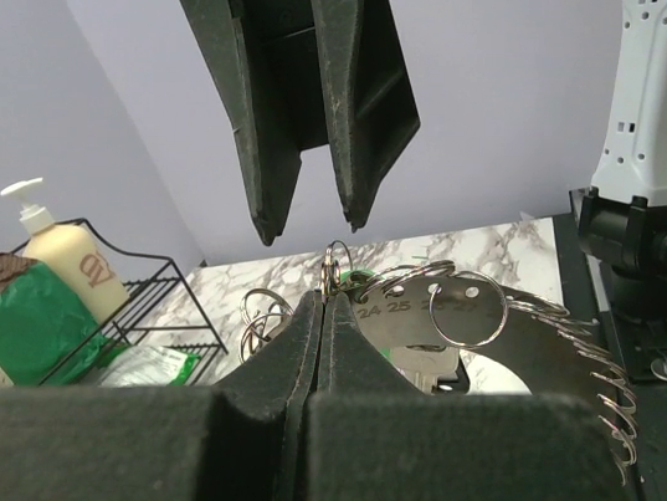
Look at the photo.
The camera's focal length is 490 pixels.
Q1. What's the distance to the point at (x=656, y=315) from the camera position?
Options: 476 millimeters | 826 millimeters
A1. 476 millimeters

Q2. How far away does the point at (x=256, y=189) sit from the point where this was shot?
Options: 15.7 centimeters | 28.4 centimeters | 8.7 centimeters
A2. 15.7 centimeters

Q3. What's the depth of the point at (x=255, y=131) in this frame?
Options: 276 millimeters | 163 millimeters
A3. 163 millimeters

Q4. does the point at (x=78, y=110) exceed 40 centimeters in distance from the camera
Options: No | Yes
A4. Yes

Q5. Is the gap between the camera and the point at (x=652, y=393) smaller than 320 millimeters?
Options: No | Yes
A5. No

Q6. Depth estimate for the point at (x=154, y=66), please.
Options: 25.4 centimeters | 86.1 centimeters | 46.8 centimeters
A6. 86.1 centimeters

